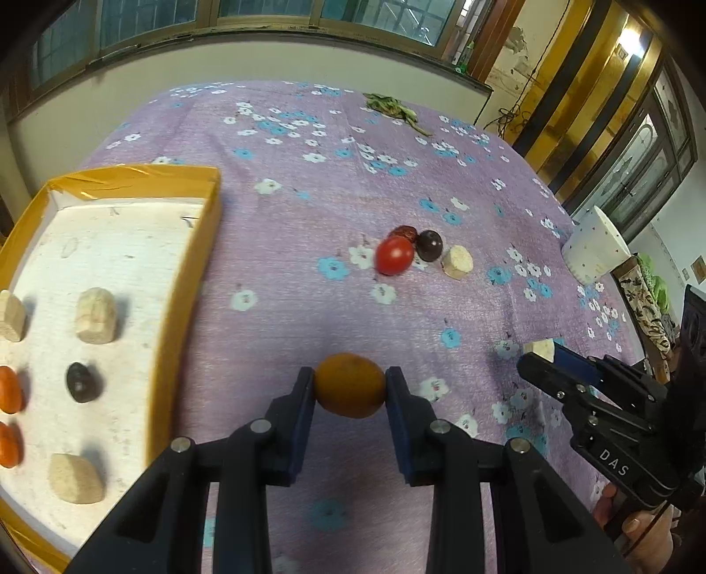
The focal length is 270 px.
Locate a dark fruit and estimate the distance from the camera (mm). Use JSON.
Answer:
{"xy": [429, 244], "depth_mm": 221}

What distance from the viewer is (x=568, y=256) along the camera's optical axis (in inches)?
12.59

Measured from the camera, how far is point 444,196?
302mm

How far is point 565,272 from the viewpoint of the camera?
12.18 inches

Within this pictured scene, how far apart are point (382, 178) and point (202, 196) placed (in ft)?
0.638

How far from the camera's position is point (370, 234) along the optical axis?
23.2 centimetres

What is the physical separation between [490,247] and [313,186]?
0.671 ft

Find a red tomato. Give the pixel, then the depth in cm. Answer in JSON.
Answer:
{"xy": [394, 255], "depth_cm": 19.6}

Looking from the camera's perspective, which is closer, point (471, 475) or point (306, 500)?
point (471, 475)

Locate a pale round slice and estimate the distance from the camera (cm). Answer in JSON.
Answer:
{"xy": [458, 262], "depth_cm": 22.4}

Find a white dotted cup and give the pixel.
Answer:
(594, 250)

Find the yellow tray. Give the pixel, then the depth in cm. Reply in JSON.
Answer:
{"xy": [194, 261], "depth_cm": 15.2}

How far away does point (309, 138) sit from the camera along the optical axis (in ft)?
1.006

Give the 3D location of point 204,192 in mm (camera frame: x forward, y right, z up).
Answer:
(195, -123, 96)

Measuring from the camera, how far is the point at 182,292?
0.135 meters

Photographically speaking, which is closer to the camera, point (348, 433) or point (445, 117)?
point (348, 433)

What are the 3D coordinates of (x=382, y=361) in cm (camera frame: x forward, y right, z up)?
(17.7, 2.2, -3.8)

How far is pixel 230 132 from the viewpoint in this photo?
0.281 meters

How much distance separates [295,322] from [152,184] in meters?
0.183

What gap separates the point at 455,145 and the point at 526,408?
465mm

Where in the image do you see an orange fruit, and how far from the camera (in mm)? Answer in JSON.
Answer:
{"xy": [350, 385], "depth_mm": 103}

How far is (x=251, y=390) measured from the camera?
0.148 meters

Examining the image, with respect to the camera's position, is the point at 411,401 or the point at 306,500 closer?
the point at 411,401
